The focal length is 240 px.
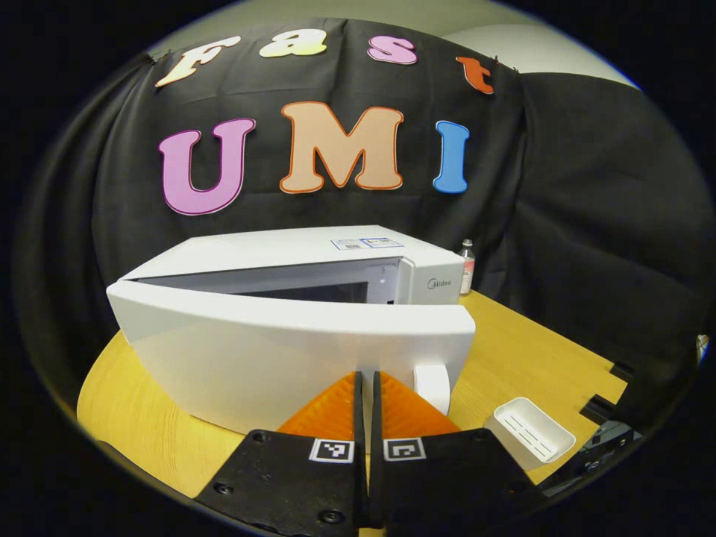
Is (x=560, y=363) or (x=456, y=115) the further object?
(x=456, y=115)

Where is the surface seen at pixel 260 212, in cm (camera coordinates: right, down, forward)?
(-24.5, -16.1, 55.1)

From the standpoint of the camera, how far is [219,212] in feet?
1.70

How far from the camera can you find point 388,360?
0.437 feet

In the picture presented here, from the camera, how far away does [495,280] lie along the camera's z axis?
2.908 ft

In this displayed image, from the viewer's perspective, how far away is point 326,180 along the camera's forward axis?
570 mm

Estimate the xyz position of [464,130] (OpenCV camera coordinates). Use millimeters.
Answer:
(348, -531, 615)

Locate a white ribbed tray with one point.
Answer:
(529, 440)

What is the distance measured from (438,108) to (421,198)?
0.37 m

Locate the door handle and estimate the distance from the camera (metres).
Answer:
(432, 386), 0.121 metres

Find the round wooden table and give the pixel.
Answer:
[135,418]

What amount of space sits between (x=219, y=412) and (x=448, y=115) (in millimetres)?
950

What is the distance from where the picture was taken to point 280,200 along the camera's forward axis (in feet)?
1.82

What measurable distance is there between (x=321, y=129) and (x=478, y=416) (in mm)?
752

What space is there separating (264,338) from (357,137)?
614mm

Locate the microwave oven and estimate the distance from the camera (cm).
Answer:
(308,258), 23.0 cm

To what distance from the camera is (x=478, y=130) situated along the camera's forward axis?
24.99 inches

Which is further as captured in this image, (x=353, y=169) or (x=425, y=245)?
(x=353, y=169)

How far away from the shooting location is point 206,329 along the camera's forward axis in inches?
5.04

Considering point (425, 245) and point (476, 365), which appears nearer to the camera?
point (425, 245)

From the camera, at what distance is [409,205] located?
25.57 inches
